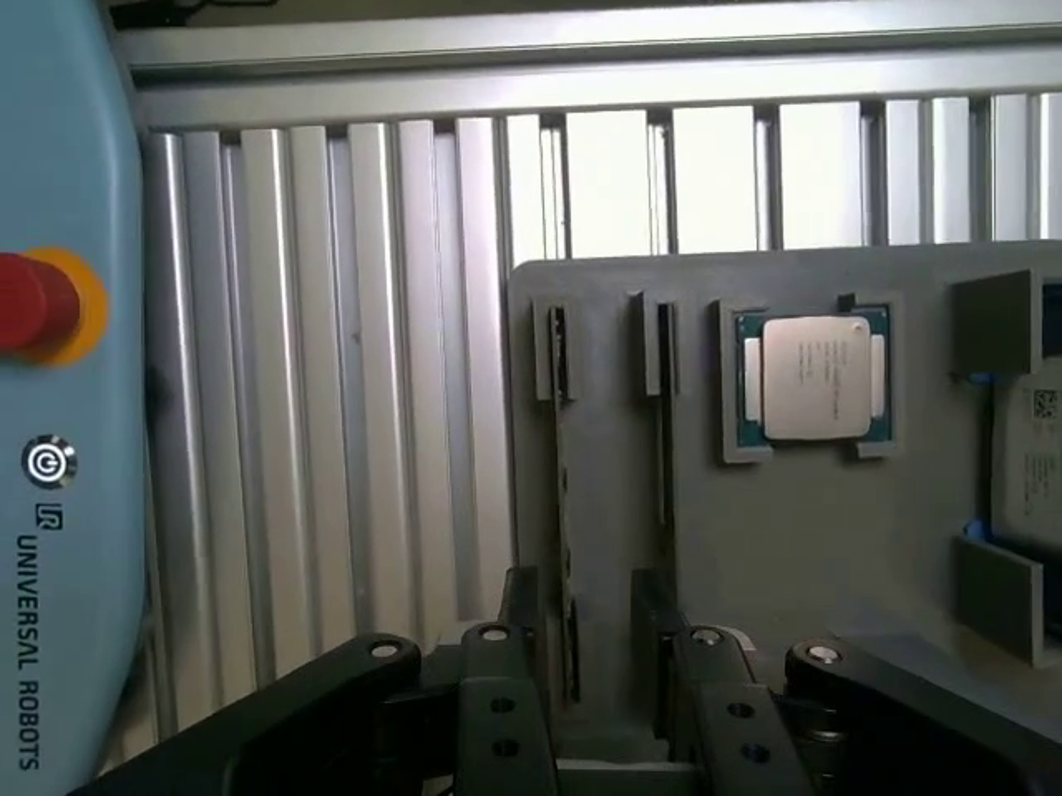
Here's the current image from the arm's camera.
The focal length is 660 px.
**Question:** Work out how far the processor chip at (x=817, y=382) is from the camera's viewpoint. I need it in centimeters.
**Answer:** 22.4 cm.

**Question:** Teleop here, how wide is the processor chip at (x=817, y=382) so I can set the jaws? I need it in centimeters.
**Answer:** 3.8 cm.

